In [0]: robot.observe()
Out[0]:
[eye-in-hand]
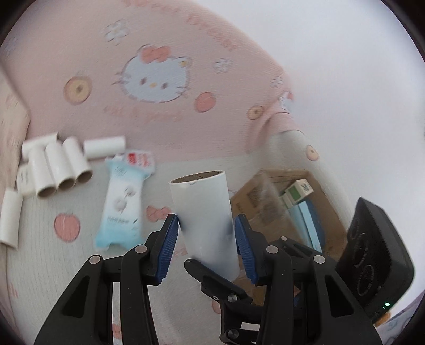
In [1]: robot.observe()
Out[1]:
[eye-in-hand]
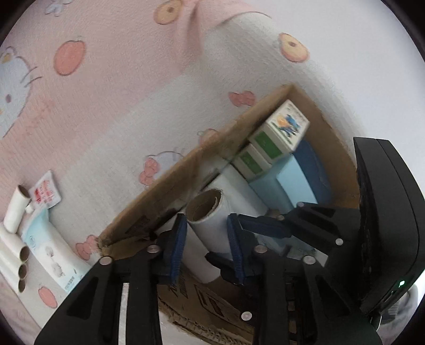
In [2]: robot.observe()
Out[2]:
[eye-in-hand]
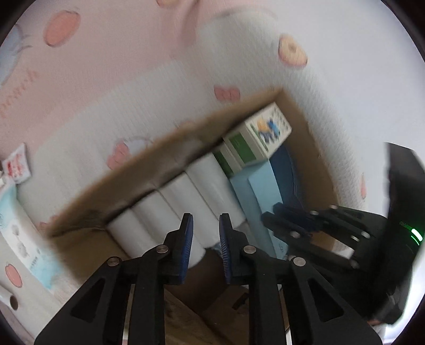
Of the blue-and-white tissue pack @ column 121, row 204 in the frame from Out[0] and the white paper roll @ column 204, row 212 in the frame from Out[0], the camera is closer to the white paper roll.
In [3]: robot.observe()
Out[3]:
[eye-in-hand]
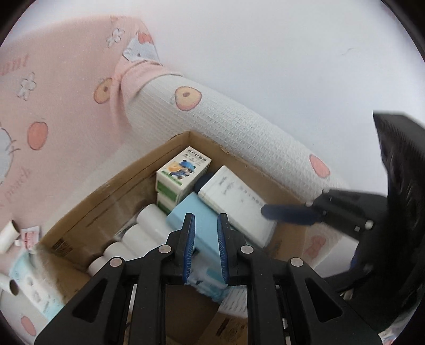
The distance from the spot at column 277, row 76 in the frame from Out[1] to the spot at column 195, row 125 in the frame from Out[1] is 18.9 cm.
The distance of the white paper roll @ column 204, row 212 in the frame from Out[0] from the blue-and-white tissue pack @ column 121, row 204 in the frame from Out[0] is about 20.5 cm.
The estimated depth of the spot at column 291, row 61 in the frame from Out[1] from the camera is 18.5 cm.
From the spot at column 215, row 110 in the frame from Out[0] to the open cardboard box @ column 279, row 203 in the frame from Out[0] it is 37.0 cm.
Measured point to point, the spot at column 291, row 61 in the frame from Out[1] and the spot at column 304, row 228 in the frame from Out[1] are 24.3 cm apart.
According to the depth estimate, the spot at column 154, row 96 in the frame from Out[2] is 30.2 cm from the camera.
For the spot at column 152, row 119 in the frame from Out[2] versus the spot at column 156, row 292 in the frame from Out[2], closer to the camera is the spot at column 156, row 292 in the frame from Out[2].
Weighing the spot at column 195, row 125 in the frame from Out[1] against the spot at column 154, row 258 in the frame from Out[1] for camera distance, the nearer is the spot at column 154, row 258 in the frame from Out[1].
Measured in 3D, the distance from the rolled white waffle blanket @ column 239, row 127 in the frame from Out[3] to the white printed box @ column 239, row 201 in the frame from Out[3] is 11.9 cm.
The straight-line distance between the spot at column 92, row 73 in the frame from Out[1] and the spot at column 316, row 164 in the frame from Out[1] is 43.2 cm.
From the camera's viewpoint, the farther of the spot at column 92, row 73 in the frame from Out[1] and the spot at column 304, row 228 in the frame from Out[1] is the spot at column 92, row 73 in the frame from Out[1].
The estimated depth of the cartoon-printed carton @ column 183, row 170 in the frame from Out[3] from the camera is 23.9 cm.
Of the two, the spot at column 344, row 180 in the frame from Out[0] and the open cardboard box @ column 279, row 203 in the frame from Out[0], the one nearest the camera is the open cardboard box @ column 279, row 203 in the frame from Out[0].
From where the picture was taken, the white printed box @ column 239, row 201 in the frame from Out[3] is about 24.6 cm away.
